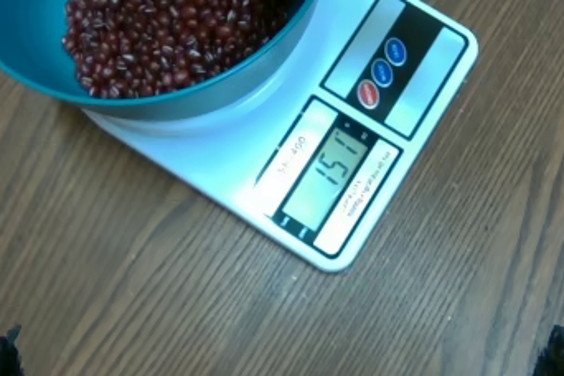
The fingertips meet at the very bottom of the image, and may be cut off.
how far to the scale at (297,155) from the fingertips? Measured at the fingertips, my distance to the scale is 7.4 in.
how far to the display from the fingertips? The gap from the gripper tips to the display is around 7.4 in.
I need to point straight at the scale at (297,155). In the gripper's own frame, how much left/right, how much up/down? To center the scale at (297,155) on the tool axis, the gripper moves 0.2 in to the right and 1.5 in down.
